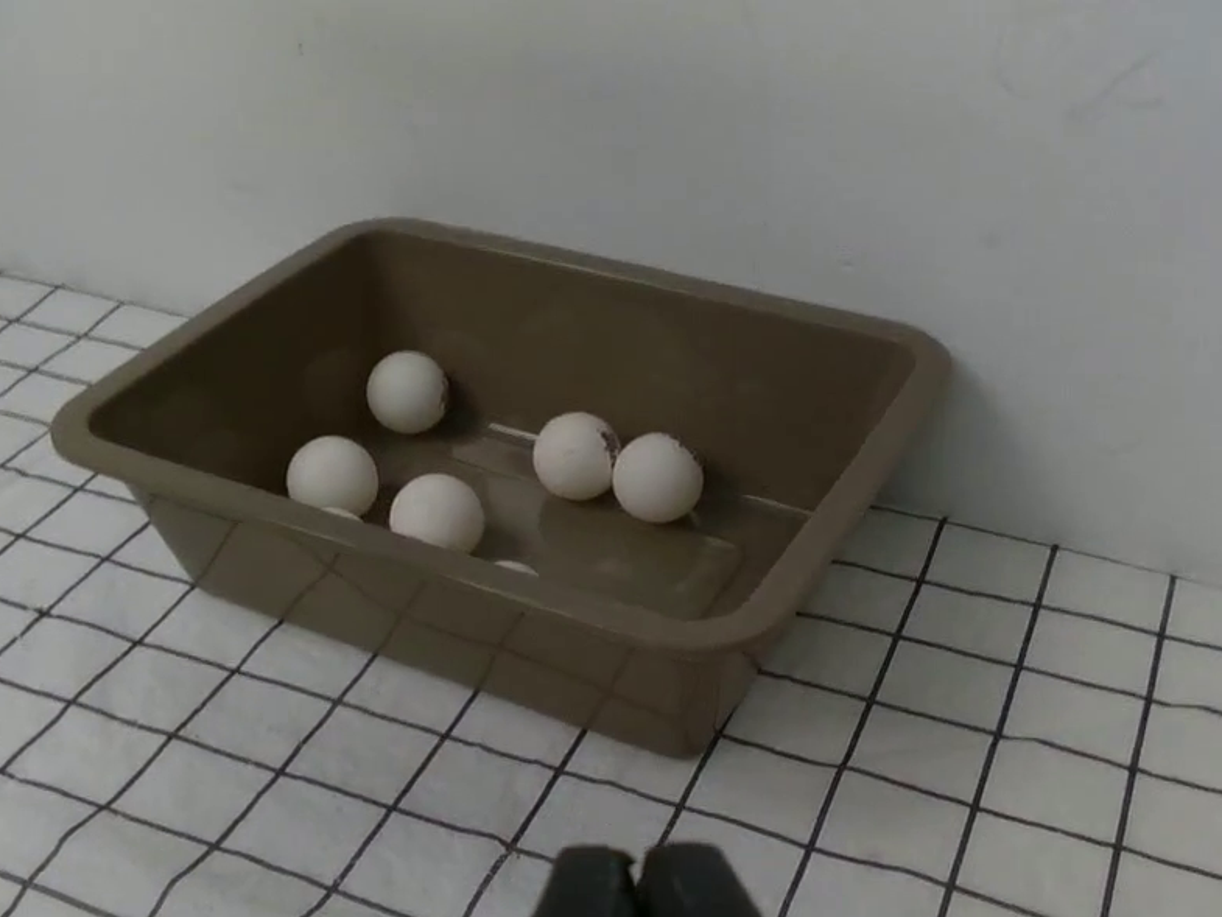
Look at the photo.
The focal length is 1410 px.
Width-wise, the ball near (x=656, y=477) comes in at 4cm.
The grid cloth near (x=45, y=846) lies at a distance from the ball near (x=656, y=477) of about 29cm.
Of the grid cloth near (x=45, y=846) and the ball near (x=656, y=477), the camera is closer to the grid cloth.
